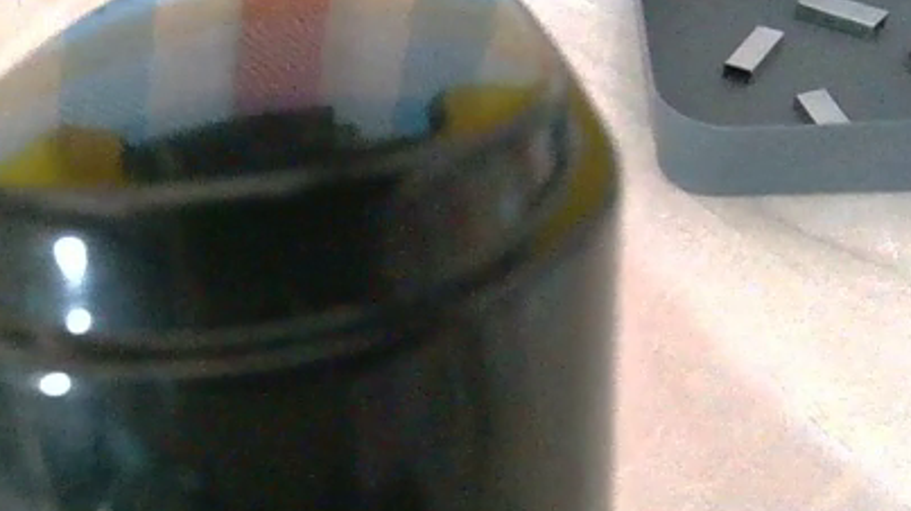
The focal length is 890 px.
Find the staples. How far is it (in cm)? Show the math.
Location: (842, 10)
Edge pixels: (799, 1), (882, 26)
Apparent span = √((882 - 799)² + (26 - 1)²) = 87 px
Real span ≈ 3.6 cm
Depth = focal length × real span / apparent span = 890 × 3.6 / 87 = 36.8 cm
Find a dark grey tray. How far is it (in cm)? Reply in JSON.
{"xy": [894, 145], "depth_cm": 31.3}
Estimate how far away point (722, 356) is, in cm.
30.7
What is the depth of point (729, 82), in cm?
38.6
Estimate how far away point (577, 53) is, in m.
0.420
